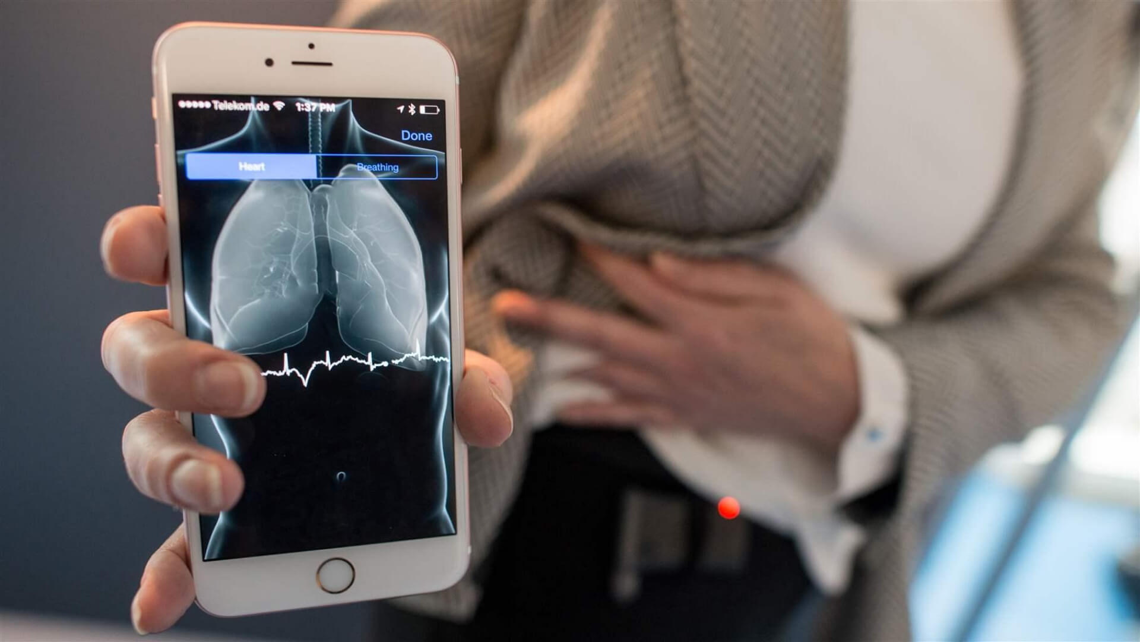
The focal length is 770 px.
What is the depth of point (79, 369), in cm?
27.2
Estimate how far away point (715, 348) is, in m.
0.384
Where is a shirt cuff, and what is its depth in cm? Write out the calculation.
Location: (874, 419)
Opposite edges: (861, 495), (882, 339)
Apparent size = √((882 − 861)² + (495 − 339)²) = 157 px
Real size ≈ 7.8 cm
Distance from the camera = focal length × real size / apparent size = 770 × 7.8 / 157 = 38.3 cm
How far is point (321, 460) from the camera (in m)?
0.275
